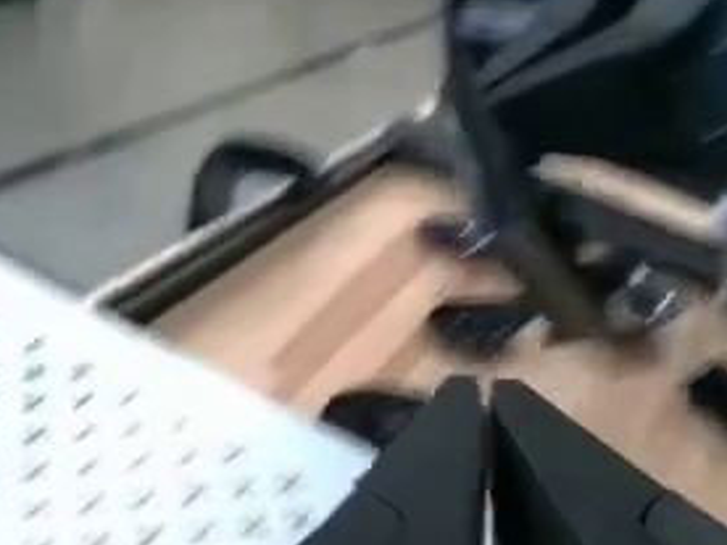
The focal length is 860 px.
* **point (670, 383) distance from viewpoint (feet):** 1.9
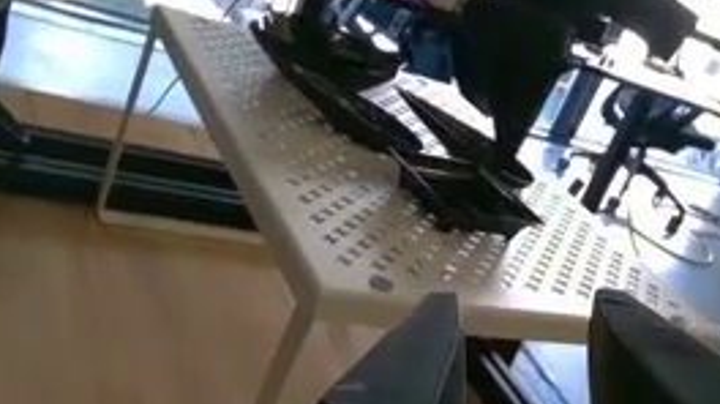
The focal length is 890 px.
* **point (156, 227) distance from viewpoint (feet):** 2.1
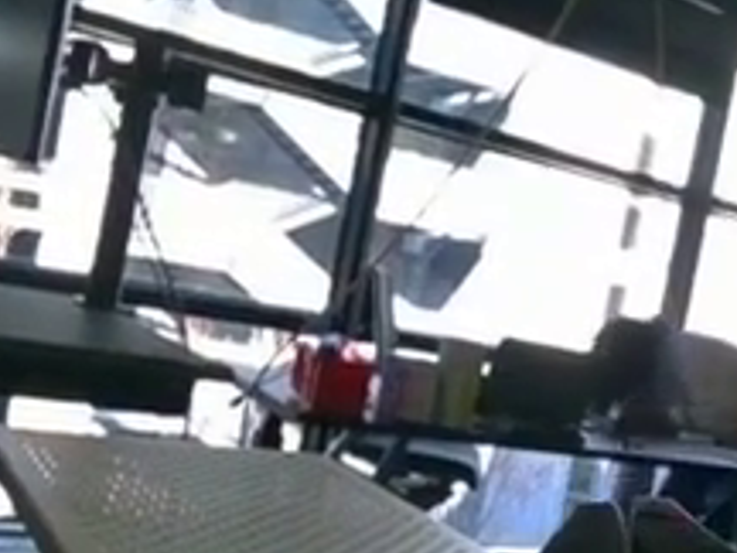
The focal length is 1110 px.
* **point (462, 418) distance from viewpoint (feet):** 8.6
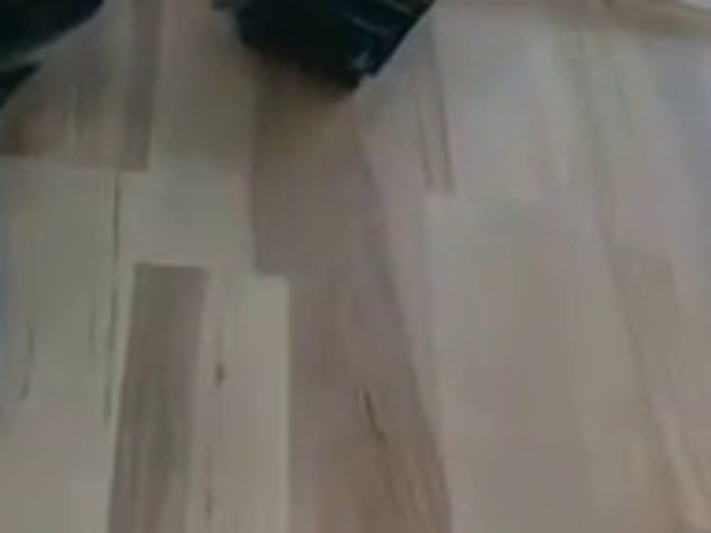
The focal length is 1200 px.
* **point (642, 83) distance from viewpoint (feet):** 1.6
